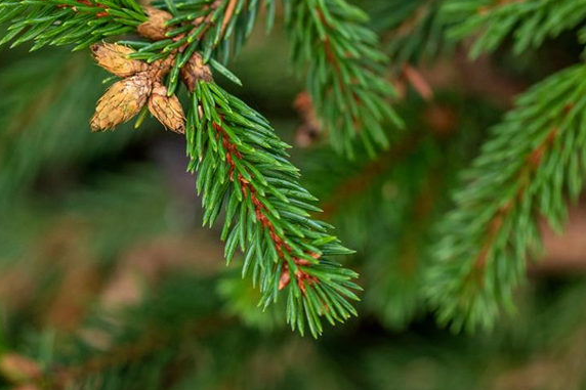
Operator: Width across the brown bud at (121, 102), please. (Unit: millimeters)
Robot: 9 mm
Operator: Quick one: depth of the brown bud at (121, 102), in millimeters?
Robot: 293 mm
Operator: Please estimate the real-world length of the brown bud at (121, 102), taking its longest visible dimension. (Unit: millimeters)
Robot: 18 mm
